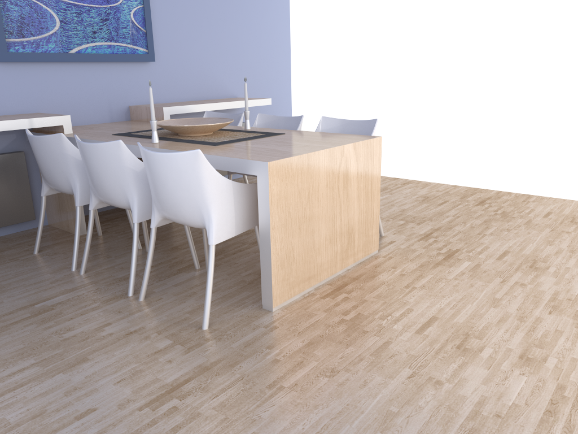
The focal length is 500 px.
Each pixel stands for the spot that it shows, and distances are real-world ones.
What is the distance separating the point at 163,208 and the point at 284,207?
566 mm

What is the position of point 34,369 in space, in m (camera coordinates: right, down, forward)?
(-1.00, 0.59, 1.96)

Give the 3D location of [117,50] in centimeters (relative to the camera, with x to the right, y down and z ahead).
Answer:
(-136, -133, 399)

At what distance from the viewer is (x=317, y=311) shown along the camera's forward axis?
7.78 ft

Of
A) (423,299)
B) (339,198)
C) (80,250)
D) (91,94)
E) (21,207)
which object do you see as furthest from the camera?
(91,94)

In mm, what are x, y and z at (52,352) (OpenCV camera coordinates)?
(-978, 561, 2068)

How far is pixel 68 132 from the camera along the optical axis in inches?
133

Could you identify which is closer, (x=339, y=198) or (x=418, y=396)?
(x=418, y=396)

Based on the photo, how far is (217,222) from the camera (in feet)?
7.27

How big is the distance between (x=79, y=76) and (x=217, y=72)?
56.8 inches

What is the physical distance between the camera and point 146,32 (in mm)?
4161

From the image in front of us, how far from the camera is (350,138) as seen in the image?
9.35ft

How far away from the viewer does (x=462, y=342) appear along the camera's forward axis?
6.82 ft

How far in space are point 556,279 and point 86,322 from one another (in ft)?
7.86

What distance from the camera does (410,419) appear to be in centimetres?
163

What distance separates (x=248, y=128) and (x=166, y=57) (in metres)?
1.53

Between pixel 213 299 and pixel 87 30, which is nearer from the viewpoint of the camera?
pixel 213 299

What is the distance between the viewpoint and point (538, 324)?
2.21 m

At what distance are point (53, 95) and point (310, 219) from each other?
241cm

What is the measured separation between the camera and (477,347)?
2.04 m

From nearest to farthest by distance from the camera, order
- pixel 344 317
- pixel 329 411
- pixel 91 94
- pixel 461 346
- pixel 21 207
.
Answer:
pixel 329 411 → pixel 461 346 → pixel 344 317 → pixel 21 207 → pixel 91 94

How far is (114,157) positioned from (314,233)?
1.07 metres

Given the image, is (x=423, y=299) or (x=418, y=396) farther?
(x=423, y=299)
